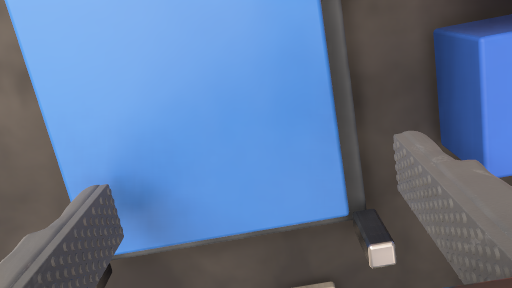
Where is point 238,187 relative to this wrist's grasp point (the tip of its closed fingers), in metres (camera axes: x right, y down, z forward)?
(-0.007, 0.002, 0.020)

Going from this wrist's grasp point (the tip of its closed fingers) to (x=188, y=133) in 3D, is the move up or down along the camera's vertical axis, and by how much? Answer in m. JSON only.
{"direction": "up", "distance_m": 0.021}

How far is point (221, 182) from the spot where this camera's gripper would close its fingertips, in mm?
24

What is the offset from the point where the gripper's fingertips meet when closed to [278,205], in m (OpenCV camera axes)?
(0.011, 0.010, 0.022)

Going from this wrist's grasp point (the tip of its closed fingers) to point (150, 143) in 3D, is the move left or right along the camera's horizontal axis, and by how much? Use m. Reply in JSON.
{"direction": "left", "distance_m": 0.043}

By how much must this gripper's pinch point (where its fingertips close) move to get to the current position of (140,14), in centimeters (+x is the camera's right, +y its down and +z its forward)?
(-4.4, -6.7, -0.2)

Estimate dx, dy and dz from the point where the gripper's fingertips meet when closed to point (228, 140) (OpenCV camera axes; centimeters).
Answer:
(-1.1, -1.8, 1.3)

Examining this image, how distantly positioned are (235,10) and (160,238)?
104mm

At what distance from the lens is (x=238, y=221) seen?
0.210m

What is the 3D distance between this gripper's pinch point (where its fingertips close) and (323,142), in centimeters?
3.7

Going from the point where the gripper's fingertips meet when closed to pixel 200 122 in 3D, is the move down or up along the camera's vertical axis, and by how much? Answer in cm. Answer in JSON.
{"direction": "up", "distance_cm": 2.6}

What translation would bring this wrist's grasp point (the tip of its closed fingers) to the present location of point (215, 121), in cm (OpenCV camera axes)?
(-1.6, -2.6, 1.1)

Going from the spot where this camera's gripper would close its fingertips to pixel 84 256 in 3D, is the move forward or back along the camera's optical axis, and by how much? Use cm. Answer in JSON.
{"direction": "back", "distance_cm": 3.2}

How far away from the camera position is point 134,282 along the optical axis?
26.8 centimetres

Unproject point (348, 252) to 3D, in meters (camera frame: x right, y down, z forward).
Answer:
(0.052, 0.060, 0.263)

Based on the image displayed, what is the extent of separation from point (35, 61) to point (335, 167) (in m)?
0.130

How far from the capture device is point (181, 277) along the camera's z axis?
26.7 centimetres

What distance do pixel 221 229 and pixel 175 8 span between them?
0.096 meters

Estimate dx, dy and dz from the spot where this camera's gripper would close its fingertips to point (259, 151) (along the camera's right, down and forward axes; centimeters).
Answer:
(0.2, -1.4, 1.5)

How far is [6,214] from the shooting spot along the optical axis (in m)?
0.254
